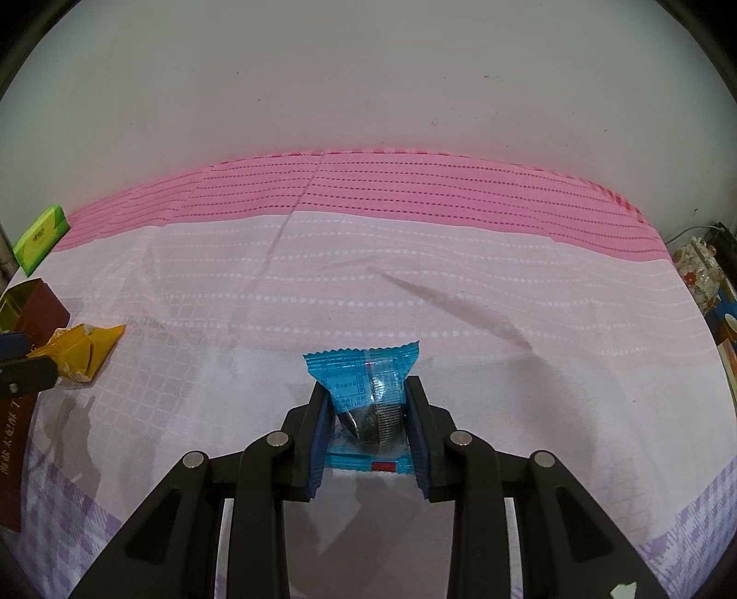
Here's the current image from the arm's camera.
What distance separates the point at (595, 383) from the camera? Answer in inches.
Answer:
Close to 4.8 inches.
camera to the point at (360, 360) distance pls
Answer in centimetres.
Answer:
Its depth is about 10.5 centimetres.
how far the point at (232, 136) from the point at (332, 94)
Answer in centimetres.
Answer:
14.1 centimetres
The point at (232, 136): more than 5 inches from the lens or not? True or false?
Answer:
true
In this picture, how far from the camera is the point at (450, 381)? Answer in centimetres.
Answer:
The point at (450, 381) sits about 12.9 centimetres away.
